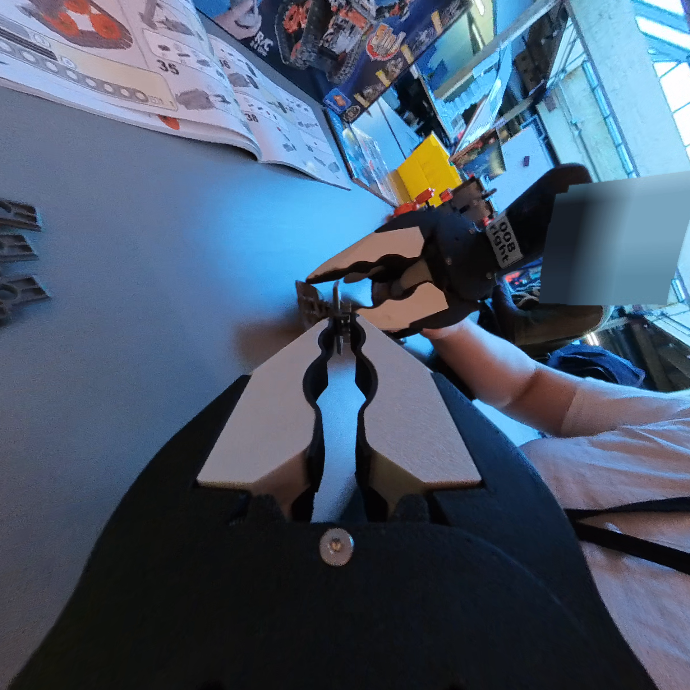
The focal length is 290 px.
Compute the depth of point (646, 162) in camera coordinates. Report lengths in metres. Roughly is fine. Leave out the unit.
4.43
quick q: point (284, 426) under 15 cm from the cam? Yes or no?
yes
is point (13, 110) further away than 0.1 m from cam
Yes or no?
yes
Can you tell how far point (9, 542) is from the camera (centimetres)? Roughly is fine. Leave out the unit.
9
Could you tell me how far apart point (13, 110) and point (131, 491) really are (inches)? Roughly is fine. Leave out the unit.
7
